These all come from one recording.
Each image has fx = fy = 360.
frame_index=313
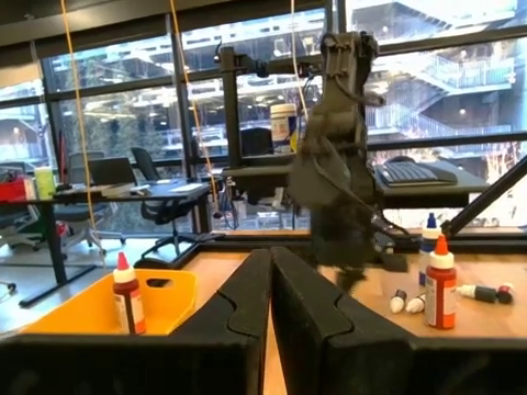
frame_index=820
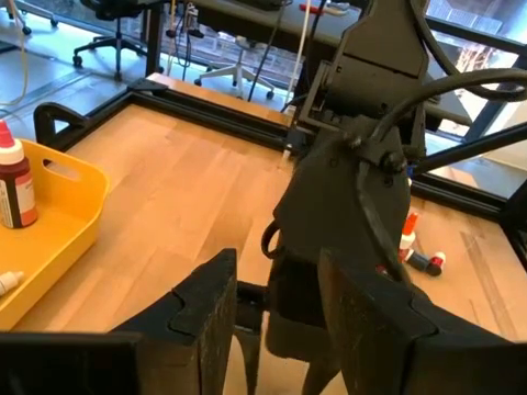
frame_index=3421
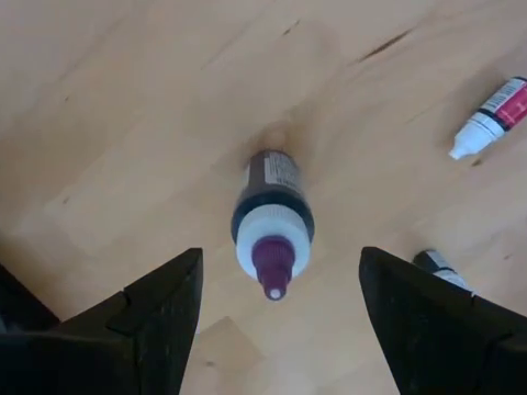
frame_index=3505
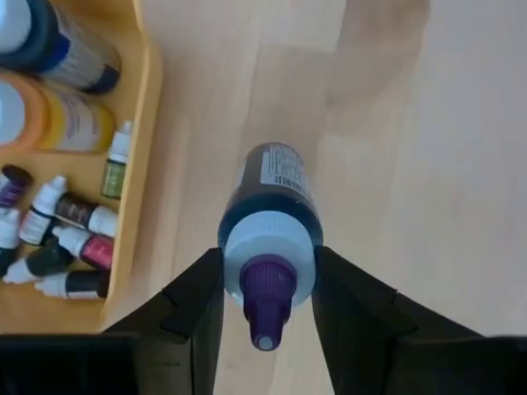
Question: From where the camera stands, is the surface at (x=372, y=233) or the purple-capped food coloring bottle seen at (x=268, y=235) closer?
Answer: the purple-capped food coloring bottle seen at (x=268, y=235)

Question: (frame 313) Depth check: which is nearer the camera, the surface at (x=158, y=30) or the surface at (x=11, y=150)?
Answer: the surface at (x=158, y=30)

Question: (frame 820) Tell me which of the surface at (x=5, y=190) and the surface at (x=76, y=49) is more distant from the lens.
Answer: the surface at (x=76, y=49)

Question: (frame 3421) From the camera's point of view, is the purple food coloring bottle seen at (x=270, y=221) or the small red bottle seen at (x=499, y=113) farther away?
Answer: the small red bottle

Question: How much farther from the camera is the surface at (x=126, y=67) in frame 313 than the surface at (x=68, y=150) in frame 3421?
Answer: 3.16 m

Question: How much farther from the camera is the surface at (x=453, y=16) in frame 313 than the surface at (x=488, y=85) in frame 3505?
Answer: 2.70 m

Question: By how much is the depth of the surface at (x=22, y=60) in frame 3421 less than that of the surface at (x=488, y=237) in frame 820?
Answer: 0.42 m

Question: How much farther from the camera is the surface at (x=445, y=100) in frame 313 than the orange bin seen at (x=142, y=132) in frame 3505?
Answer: 2.90 m

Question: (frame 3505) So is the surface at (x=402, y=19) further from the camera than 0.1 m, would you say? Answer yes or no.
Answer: yes

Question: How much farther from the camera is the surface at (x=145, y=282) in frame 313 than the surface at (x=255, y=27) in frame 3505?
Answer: 0.29 m

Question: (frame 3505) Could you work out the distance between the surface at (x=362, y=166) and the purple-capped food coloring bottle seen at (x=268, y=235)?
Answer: 0.14 m

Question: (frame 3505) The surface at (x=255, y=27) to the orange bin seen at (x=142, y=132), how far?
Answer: 0.10 m

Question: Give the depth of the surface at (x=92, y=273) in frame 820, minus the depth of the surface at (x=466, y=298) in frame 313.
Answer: -0.18 m

